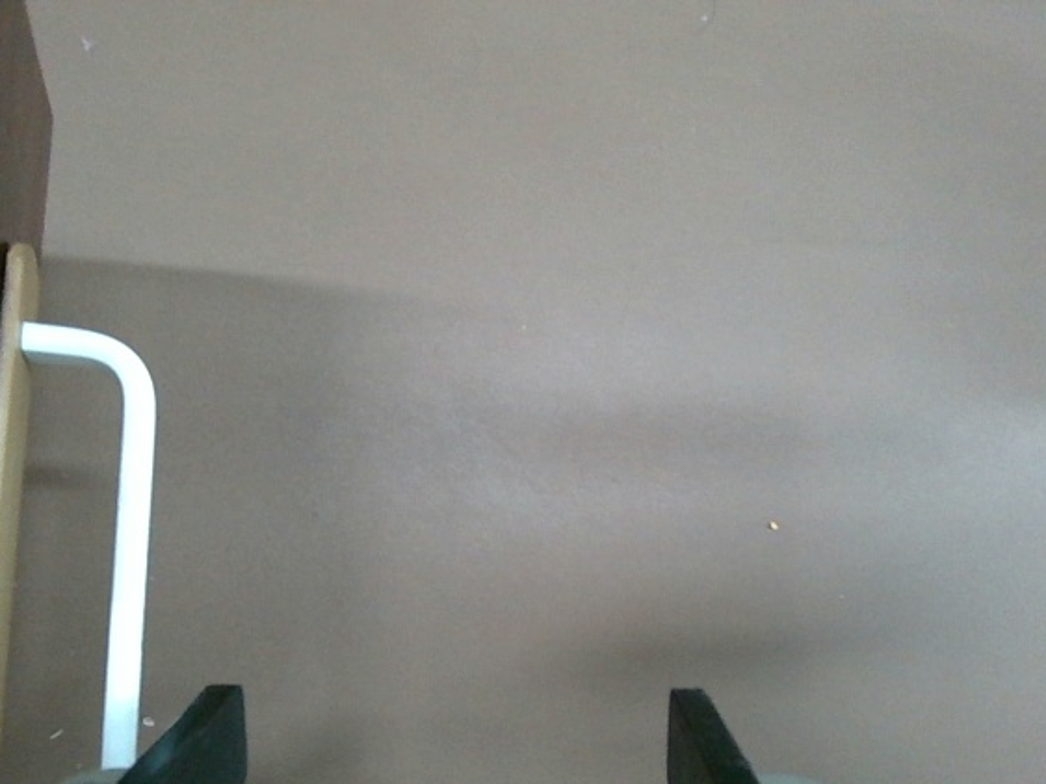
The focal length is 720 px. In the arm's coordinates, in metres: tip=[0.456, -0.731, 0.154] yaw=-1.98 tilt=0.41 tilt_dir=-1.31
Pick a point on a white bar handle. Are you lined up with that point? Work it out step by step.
White bar handle: at (60, 344)
Spot straight below the gripper: (362, 654)
Error right in the image ~ -0.085 m
Error up in the image ~ 0.084 m
Image right, in the arm's axes = (cos(yaw), sin(yaw)) = (cos(-1.98), sin(-1.98)) = (-0.398, -0.917)
Image up, in the arm's axes = (-sin(yaw), cos(yaw)) = (0.917, -0.398)
Move = error right * image right + error up * image up = -0.085 * (-0.398, -0.917) + 0.084 * (0.917, -0.398) = (0.111, 0.045) m
Target = tip + move = (0.456, -0.731) + (0.111, 0.045) = (0.567, -0.686) m
Distance to move = sqrt(0.111**2 + 0.045**2) = 0.120 m
Lined up (within 0.02 m)? 0.120 >= 0.02, so no
